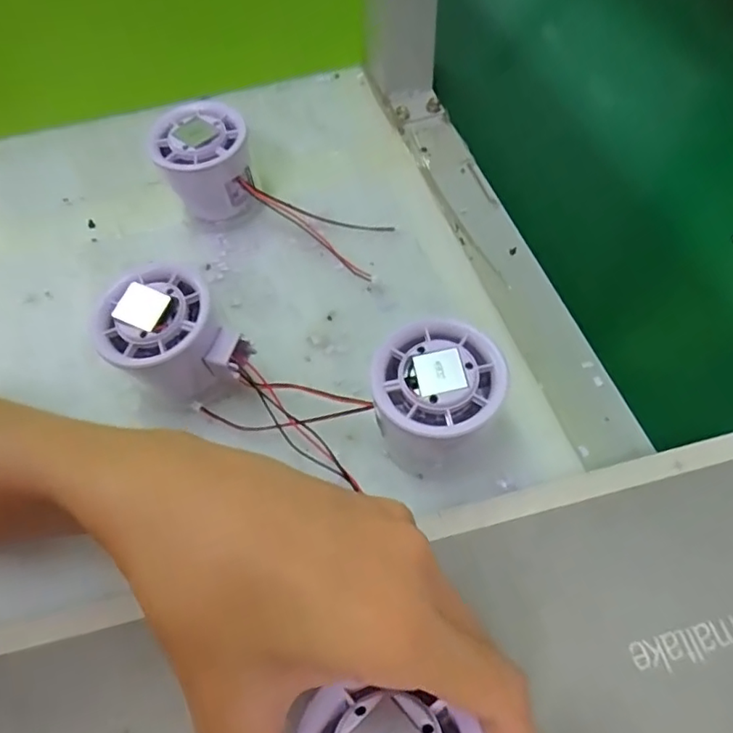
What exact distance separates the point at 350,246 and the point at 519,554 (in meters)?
0.202

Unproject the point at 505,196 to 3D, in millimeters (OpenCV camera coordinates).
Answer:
(306, -374, 1266)

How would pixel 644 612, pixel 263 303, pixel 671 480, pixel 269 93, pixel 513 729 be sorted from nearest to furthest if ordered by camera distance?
pixel 513 729
pixel 644 612
pixel 671 480
pixel 263 303
pixel 269 93

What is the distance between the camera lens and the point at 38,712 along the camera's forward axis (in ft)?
0.779

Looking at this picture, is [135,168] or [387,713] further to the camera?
[135,168]

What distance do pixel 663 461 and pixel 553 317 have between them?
0.319 ft

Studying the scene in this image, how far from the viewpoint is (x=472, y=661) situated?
155 mm

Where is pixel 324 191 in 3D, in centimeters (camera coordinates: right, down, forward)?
(-2.7, -11.5, 37.9)

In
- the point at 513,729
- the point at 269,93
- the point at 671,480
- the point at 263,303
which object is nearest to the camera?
the point at 513,729

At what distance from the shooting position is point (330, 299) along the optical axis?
0.335 m

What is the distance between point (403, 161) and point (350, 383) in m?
0.177

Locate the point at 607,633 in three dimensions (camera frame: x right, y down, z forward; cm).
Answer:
(9.8, 10.8, 23.3)

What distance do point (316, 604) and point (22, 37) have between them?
0.319 meters

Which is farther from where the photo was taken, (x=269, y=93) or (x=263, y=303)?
(x=269, y=93)

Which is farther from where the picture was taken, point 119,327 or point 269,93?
point 269,93

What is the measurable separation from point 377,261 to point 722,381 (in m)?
0.396

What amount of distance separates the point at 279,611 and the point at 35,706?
162 mm

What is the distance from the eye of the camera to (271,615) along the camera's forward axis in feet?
0.498

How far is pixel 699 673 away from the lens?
0.223 meters

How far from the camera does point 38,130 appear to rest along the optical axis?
1.401ft

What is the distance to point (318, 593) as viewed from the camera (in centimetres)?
15.1

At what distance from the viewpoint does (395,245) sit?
1.161 feet

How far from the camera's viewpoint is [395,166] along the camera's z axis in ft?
1.273
